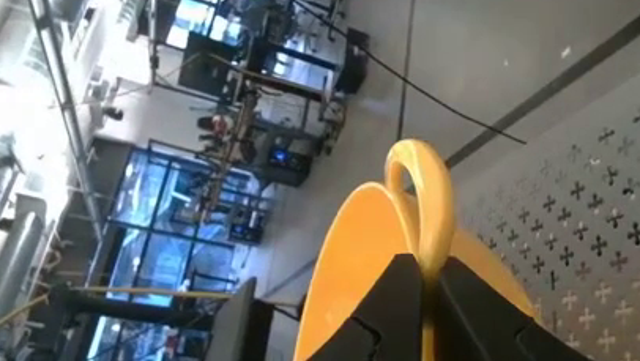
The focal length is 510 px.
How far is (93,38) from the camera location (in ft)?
16.986

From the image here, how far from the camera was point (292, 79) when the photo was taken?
5.110 meters

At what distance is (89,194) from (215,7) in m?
2.209

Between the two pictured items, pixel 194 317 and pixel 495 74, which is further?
pixel 495 74

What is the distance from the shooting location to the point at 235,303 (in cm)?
110.8

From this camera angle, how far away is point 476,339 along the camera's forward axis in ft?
0.219

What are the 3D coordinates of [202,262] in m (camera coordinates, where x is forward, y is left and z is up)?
(5.440, 1.183, -0.845)

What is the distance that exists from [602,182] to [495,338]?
13.8 cm

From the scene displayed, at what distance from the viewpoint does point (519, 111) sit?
203.8cm

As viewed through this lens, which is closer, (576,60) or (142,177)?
(576,60)

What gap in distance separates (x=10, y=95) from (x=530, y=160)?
515.4 cm

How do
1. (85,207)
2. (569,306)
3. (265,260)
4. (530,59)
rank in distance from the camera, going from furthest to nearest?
1. (265,260)
2. (85,207)
3. (530,59)
4. (569,306)

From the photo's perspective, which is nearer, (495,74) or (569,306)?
(569,306)

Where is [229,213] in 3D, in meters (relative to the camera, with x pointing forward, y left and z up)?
(5.612, 0.940, -0.354)

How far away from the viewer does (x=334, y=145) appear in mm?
4711

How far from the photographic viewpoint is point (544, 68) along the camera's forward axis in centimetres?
193.9

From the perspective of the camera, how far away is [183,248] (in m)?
5.370

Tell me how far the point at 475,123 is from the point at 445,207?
239.6cm

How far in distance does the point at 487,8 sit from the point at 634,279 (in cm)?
265.9

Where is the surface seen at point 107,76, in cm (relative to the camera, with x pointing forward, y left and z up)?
(532.3, 205.4, 102.0)

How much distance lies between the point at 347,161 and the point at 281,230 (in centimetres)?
180.2

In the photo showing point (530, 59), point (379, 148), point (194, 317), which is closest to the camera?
point (194, 317)

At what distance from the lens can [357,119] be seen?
426.6cm
